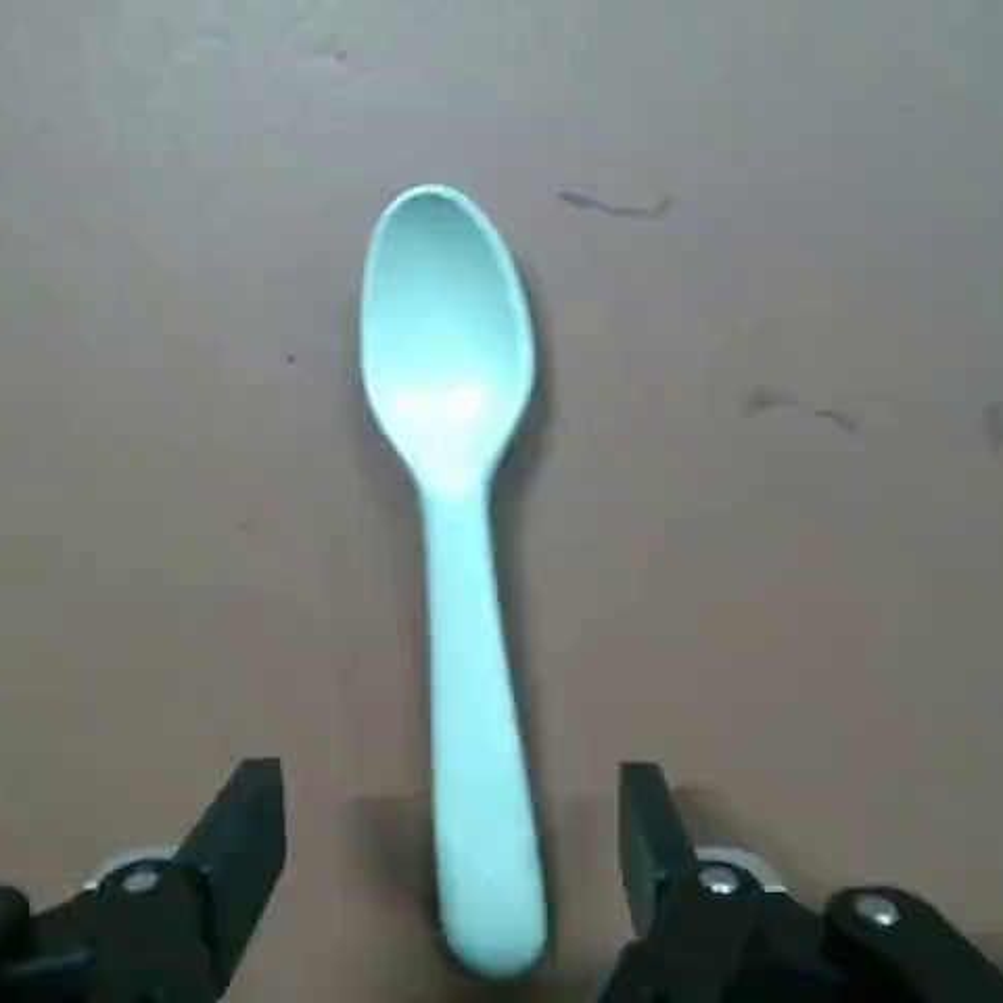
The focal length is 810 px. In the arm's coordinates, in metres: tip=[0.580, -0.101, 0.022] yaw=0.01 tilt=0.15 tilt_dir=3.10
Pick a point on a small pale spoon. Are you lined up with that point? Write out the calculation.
Small pale spoon: pixel (448, 479)
Where the gripper would land: (455, 788)
Offset right in the image ≈ -0.001 m
Offset up in the image ≈ 0.059 m
Image right, in the arm's axes = (cos(yaw), sin(yaw)) = (cos(0.01), sin(0.01)) = (1.000, 0.010)
Image up, in the arm's axes = (-sin(yaw), cos(yaw)) = (-0.010, 1.000)
Move = offset right × image right + offset up × image up = -0.001 × (1.000, 0.010) + 0.059 × (-0.010, 1.000) = (-0.002, 0.059) m
Target = tip + move = (0.580, -0.101) + (-0.002, 0.059) = (0.578, -0.042) m
Distance to move = √((-0.002)² + 0.059²) = 0.059 m
Lined up (within 0.02 m)? 0.059 ≥ 0.02, so no
